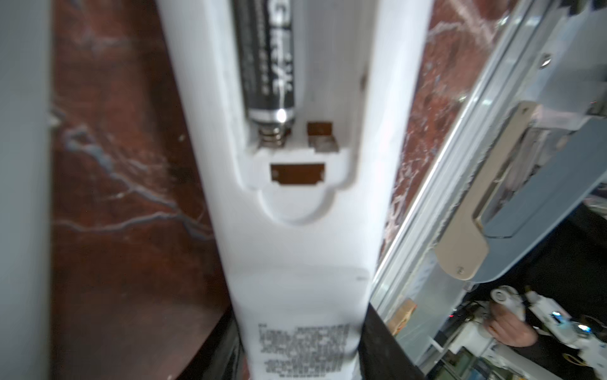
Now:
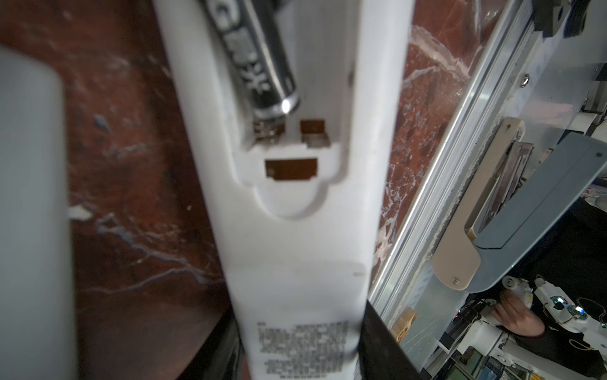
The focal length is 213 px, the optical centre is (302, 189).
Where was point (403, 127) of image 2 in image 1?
[422, 90]
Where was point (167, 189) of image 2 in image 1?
[156, 108]
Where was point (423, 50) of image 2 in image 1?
[450, 0]
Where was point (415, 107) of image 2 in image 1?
[436, 69]
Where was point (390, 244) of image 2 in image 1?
[396, 226]
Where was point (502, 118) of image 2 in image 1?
[519, 101]
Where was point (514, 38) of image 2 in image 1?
[541, 10]
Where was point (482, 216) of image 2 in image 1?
[492, 204]
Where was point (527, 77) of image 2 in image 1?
[548, 58]
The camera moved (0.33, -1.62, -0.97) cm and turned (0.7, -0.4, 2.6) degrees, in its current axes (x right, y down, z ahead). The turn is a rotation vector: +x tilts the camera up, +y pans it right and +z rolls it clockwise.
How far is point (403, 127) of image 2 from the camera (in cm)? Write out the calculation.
In image 1: (422, 90)
Lens distortion: small
Corrected for the turn = (422, 90) rotated by (-0.7, 0.4, -2.6) degrees = (419, 87)
Parallax in y = 87 - 127 = -40 px
Pixels from centre = 87 - 189 = -102 px
Depth = (focal length * move down - pixels from centre * move ahead) / parallax = (213 * (-1.62) - (-102) * (-0.97)) / (-40) = (-345.06 - 98.94) / (-40) = -444 / (-40) = 11.1 cm
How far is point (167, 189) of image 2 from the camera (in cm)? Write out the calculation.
In image 1: (156, 108)
Lens distortion: small
Corrected for the turn = (156, 108) rotated by (-0.7, 0.4, -2.6) degrees = (155, 118)
Parallax in y = 118 - 189 = -71 px
Pixels from centre = 118 - 189 = -71 px
Depth = (focal length * move down - pixels from centre * move ahead) / parallax = (213 * (-1.62) - (-71) * (-0.97)) / (-71) = (-345.06 - 68.87) / (-71) = -413.93 / (-71) = 5.8 cm
